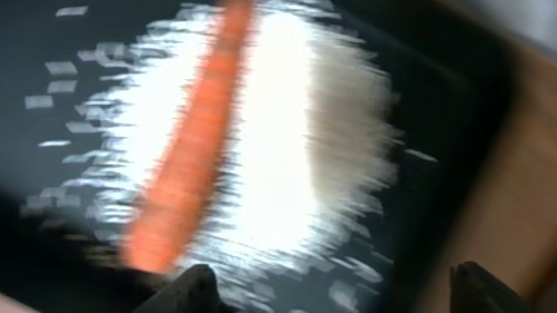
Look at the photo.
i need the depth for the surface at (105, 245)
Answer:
Around 21 centimeters
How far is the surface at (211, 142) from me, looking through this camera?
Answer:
Around 19 centimeters
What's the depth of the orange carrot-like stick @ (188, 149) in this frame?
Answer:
Around 19 centimeters
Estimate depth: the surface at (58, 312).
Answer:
Around 19 centimeters
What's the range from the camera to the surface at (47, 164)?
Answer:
Around 22 centimeters
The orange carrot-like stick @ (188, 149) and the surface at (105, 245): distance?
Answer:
Around 7 centimeters
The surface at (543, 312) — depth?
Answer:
Around 21 centimeters
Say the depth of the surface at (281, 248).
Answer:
Around 21 centimeters
